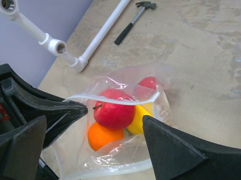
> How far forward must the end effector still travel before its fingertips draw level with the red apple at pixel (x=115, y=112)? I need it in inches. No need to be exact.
~3 inches
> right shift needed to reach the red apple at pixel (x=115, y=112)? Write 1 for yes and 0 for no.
1
